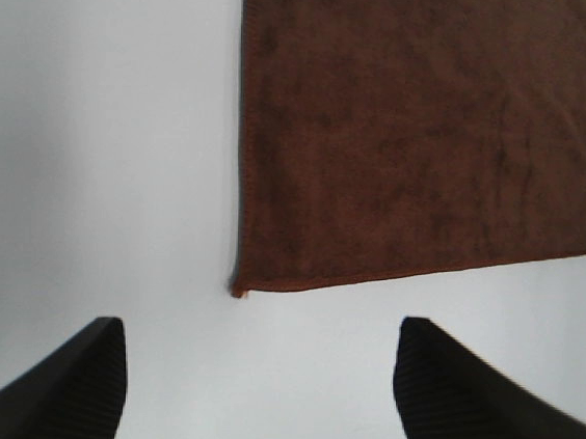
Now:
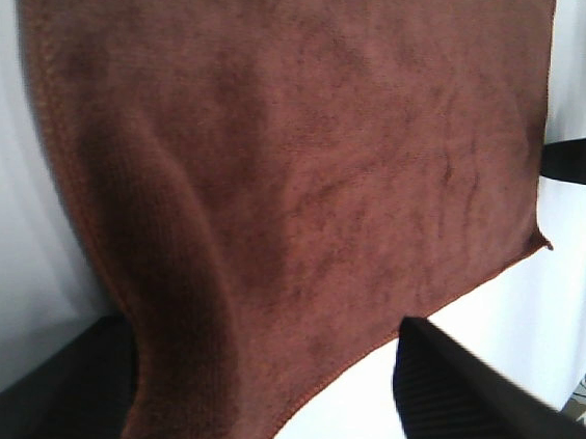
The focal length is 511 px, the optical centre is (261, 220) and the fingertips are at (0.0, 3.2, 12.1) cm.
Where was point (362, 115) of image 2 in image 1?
[428, 98]
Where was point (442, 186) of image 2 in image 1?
[497, 165]
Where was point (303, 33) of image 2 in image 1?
[386, 41]
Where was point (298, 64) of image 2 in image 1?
[383, 59]
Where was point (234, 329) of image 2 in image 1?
[334, 210]
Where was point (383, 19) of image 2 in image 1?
[444, 39]
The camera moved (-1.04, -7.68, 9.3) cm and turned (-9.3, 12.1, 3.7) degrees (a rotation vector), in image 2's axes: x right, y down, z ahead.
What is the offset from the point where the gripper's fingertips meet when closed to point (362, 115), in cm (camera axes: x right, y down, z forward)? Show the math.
Match in image 1: (428, 98)
Lens distortion: small
With the camera's turn undone = (428, 98) rotated by (9.3, -12.1, -3.7) degrees = (309, 6)
Parallax in y = 6 − 115 = -109 px
Pixels from centre = 6 − 220 = -214 px
Depth = (focal length × move down − pixels from centre × move ahead) / parallax = (511 × (-7.68) − (-214) × 9.3) / (-109) = (-3924.48 − (-1990.2)) / (-109) = -1934.28 / (-109) = 17.7 cm
Right of the camera = (x − centre x) × depth / focal length = (362 − 261) × 17.7 / 511 = 3.5 cm
Down from the camera = (y − centre y) × depth / focal length = (115 − 220) × 17.7 / 511 = -3.6 cm
Offset = (right, down, depth) − fingertips = (3.5, -3.6, 17.7) − (0.0, 3.2, 12.1) = (3.5, -6.8, 5.6) cm
Would closing now pinch that exact spot? no
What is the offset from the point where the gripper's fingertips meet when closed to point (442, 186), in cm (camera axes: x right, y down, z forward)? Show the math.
Match in image 1: (497, 165)
Lens distortion: small
With the camera's turn undone = (497, 165) rotated by (9.3, -12.1, -3.7) degrees = (375, 74)
Parallax in y = 74 − 186 = -112 px
Pixels from centre = 74 − 220 = -146 px
Depth = (focal length × move down − pixels from centre × move ahead) / parallax = (511 × (-7.68) − (-146) × 9.3) / (-112) = (-3924.48 − (-1357.8)) / (-112) = -2566.68 / (-112) = 22.9 cm
Right of the camera = (x − centre x) × depth / focal length = (442 − 261) × 22.9 / 511 = 8.1 cm
Down from the camera = (y − centre y) × depth / focal length = (186 − 220) × 22.9 / 511 = -1.5 cm
Offset = (right, down, depth) − fingertips = (8.1, -1.5, 22.9) − (0.0, 3.2, 12.1) = (8.1, -4.7, 10.8) cm
Would closing now pinch that exact spot? no
